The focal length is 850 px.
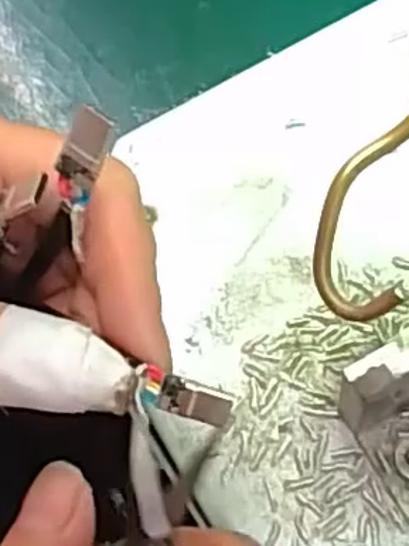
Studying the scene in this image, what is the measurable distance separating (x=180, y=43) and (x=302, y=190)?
84mm

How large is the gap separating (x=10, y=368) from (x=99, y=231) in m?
0.033

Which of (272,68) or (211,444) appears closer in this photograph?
(211,444)

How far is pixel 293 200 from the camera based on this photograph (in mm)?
271

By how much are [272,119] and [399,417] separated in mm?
107

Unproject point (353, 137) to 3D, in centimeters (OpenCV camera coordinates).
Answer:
(4.8, -4.4, 27.8)

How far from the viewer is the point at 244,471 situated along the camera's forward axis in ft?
0.778

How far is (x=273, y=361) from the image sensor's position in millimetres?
250

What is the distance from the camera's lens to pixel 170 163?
0.914ft

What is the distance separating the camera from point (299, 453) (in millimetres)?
237

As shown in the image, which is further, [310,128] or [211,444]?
[310,128]

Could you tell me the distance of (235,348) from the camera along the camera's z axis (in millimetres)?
253

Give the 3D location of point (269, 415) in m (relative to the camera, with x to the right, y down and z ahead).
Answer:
(0.019, 0.041, 0.243)

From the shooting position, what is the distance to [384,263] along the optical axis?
25.9 centimetres

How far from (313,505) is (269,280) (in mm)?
70

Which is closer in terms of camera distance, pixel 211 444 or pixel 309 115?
pixel 211 444

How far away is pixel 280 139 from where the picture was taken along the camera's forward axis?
0.279 metres

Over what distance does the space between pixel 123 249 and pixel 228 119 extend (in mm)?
117

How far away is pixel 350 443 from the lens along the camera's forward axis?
9.32 inches

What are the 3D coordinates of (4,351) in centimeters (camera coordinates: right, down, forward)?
(-3.9, 1.6, 17.0)

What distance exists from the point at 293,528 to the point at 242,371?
48mm
